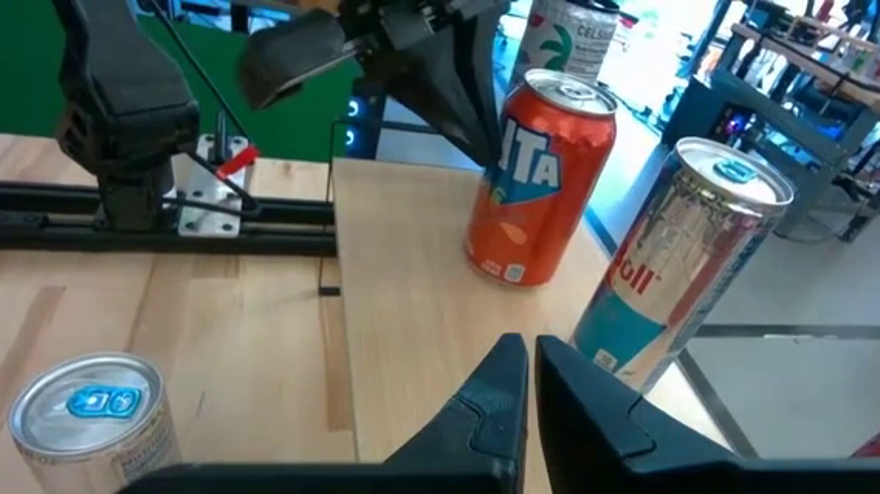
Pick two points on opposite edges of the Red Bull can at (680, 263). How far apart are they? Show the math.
Real span ≈ 4.9 cm
Opposite edges: (629, 228), (722, 292)
Span in the image = √((722 − 629)² + (292 − 228)²) = 113 px
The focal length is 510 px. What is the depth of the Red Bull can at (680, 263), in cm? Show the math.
Distance = focal length × real span / span in the image = 510 × 4.9 / 113 = 22.1 cm
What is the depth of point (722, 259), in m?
0.208
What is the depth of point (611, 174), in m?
2.960
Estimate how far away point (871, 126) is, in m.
2.607
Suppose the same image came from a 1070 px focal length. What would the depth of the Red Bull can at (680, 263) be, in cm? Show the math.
Distance = focal length × real span / span in the image = 1070 × 4.9 / 113 = 46.4 cm
